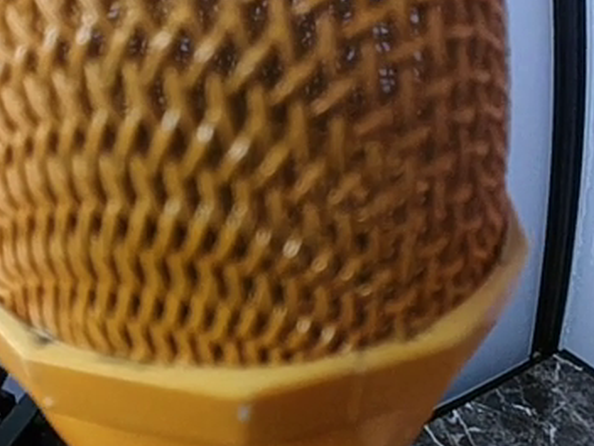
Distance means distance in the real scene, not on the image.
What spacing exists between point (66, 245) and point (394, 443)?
0.124 ft

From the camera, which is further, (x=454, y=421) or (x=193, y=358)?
(x=454, y=421)

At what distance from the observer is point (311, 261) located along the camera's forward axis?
47 mm

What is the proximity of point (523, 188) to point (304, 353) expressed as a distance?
0.67 m

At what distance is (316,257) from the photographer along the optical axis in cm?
4.7

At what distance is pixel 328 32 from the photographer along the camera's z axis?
42 mm

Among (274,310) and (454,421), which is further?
(454,421)

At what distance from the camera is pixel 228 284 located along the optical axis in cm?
4.6

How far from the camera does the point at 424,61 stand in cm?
4.6

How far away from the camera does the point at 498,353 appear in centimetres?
73.9

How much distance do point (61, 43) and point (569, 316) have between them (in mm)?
805

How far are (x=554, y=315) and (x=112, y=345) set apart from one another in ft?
2.59

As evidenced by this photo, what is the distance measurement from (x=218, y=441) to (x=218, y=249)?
0.056ft

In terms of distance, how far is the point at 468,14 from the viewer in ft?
0.16

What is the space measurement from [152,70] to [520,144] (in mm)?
658

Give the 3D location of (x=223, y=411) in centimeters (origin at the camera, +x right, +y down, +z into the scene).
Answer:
(-0.6, 1.6, 4.6)

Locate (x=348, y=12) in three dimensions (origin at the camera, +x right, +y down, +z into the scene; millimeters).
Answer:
(4, -16, 43)

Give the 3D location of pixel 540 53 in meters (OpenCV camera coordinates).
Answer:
(0.283, -0.193, 0.608)

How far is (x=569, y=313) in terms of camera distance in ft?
2.40

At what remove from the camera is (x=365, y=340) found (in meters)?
0.05

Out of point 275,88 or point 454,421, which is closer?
point 275,88
